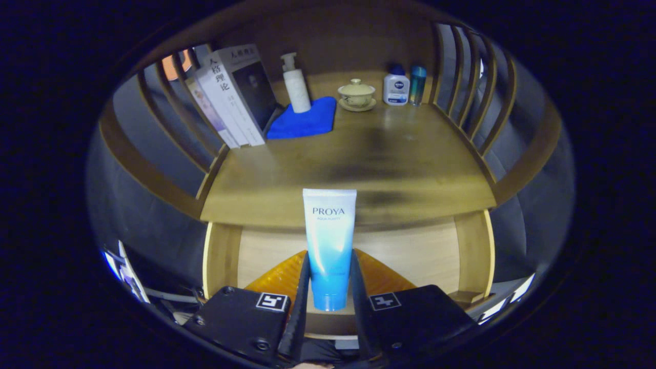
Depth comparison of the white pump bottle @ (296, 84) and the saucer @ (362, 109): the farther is the saucer.
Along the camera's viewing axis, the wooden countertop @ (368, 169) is 24.4 centimetres out.
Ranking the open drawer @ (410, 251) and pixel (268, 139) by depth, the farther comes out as pixel (268, 139).
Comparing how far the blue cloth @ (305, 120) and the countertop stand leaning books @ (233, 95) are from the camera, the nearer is the countertop stand leaning books.
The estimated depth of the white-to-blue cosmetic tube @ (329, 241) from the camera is 11.7 centimetres.
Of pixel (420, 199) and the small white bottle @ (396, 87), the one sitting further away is the small white bottle @ (396, 87).
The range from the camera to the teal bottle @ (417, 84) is 28.2 centimetres.
